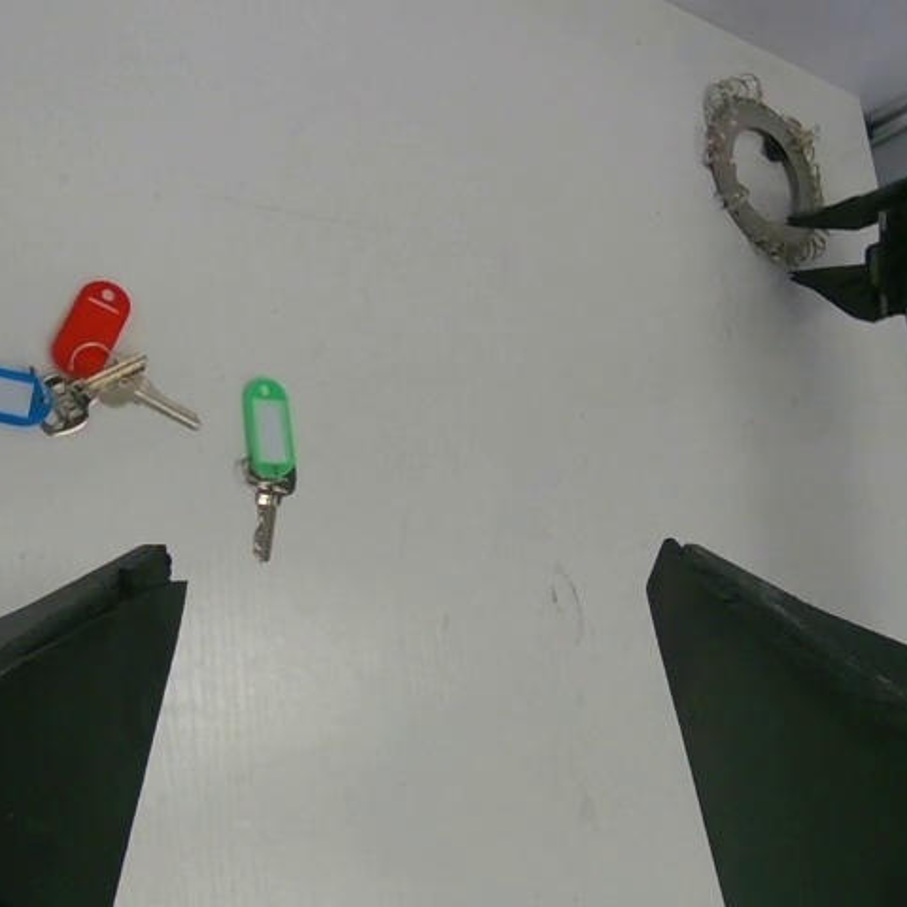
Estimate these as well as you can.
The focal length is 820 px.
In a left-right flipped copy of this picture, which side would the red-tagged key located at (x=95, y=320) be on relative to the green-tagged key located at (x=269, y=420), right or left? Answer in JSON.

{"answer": "right"}

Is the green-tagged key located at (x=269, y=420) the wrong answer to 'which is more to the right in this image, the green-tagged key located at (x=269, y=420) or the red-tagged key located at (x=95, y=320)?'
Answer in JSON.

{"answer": "no"}

